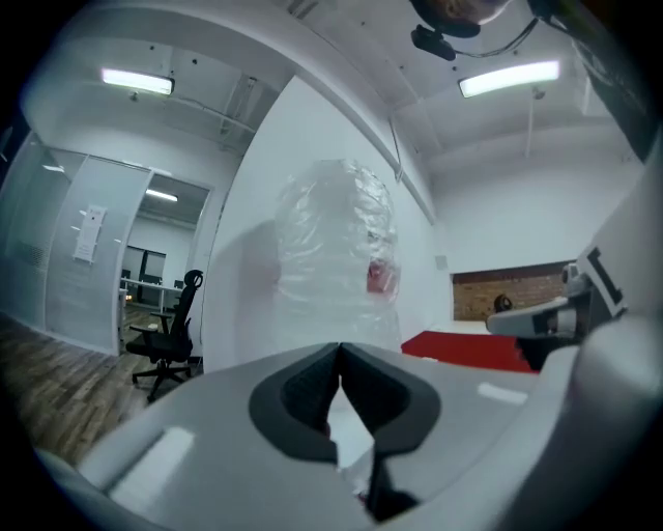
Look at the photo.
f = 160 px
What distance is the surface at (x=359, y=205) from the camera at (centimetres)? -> 24.5
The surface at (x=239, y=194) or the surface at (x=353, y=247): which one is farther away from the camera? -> surface at (x=239, y=194)
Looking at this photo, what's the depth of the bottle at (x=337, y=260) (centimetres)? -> 22.9
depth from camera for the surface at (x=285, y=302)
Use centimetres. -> 24.3
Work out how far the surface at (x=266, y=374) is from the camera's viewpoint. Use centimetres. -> 6.2
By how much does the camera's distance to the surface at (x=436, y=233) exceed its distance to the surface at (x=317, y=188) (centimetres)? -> 171.1
